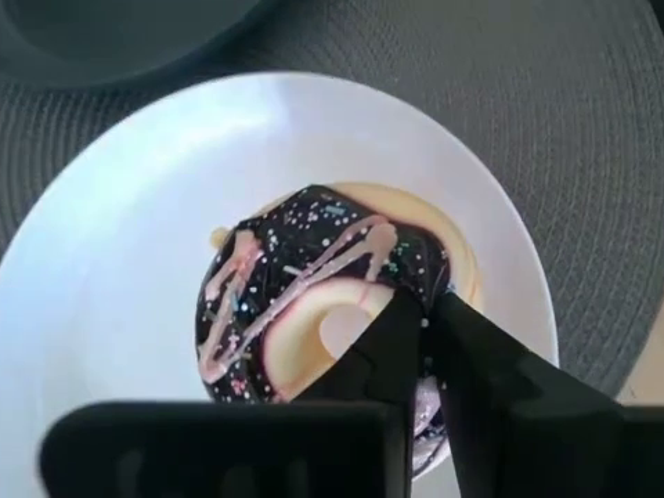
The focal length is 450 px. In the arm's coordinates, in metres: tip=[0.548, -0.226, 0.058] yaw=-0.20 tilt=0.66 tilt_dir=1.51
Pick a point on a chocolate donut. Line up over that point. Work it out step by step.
Chocolate donut: at (309, 299)
Going straight down, the gripper lands at: (427, 344)
Gap right in the picture ≈ -0.027 m
Gap up in the picture ≈ 0.006 m
Picture right, in the arm's axes = (cos(yaw), sin(yaw)) = (cos(-0.20), sin(-0.20)) = (0.980, -0.199)
Picture up, in the arm's axes = (-sin(yaw), cos(yaw)) = (0.199, 0.980)
Move = gap right · picture right + gap up · picture up = -0.027 · (0.980, -0.199) + 0.006 · (0.199, 0.980) = (-0.025, 0.011) m
New position = tip + move = (0.548, -0.226) + (-0.025, 0.011) = (0.523, -0.215) m
Length of the move = √((-0.025)² + 0.011²) = 0.027 m
Lined up before the move (within 0.02 m)? 0.027 ≥ 0.02, so no
